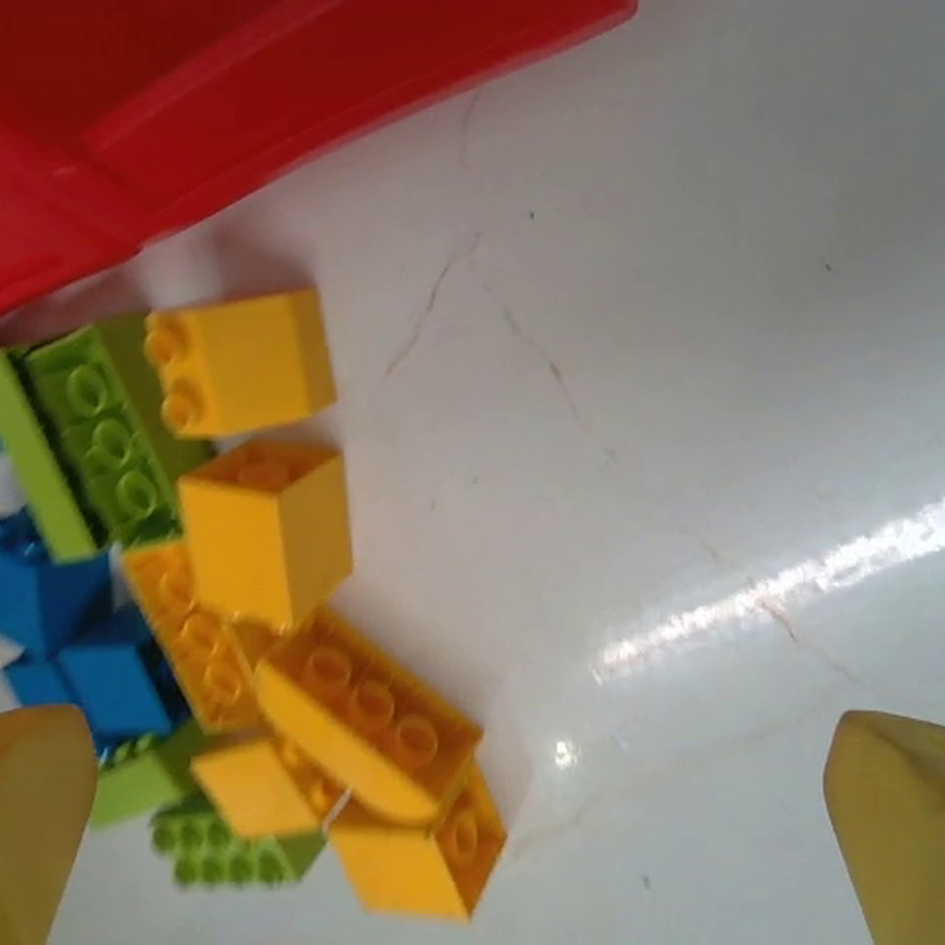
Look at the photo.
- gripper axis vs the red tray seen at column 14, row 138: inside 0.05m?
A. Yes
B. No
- B.
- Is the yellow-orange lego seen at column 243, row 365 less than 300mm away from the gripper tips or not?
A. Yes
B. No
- A.
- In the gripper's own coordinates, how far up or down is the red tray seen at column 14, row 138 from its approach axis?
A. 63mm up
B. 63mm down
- A.
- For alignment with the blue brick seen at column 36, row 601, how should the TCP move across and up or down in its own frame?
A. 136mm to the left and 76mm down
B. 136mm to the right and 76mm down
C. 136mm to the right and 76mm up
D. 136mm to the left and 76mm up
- A.
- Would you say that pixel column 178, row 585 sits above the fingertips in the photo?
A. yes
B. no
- A.
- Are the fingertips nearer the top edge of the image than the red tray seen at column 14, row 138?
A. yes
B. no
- B.
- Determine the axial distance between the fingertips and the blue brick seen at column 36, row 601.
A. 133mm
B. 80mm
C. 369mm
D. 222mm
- A.
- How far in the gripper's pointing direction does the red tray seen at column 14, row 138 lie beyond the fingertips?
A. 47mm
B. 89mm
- B.
